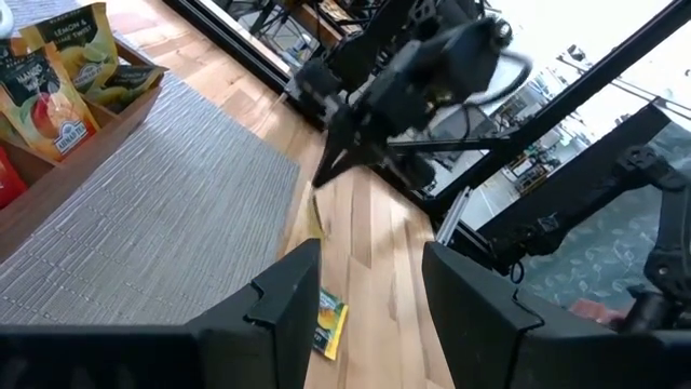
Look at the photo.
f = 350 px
Centering the claw on the yellow tea packet near 44,108 means moving it 22 centimeters to the left and 3 centimeters up.
In this image, the depth of the yellow tea packet near 44,108 is roughly 24 centimeters.
